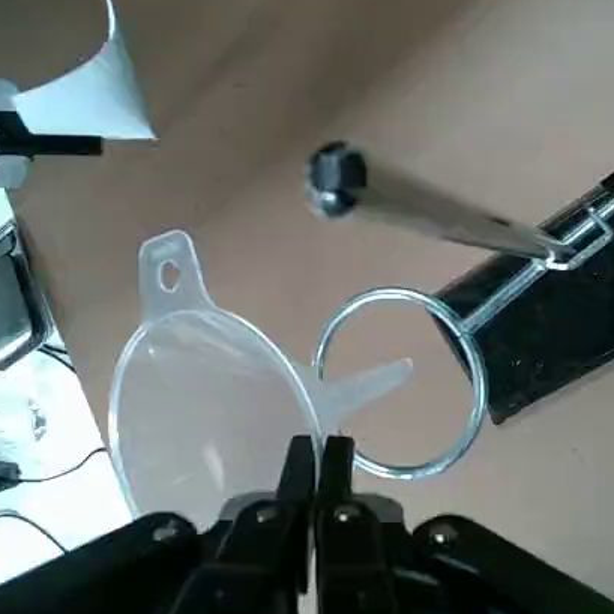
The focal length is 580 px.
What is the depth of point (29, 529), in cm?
85.5
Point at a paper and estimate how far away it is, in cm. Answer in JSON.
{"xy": [93, 101], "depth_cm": 32.2}
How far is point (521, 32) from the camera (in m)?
0.545
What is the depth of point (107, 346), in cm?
78.6
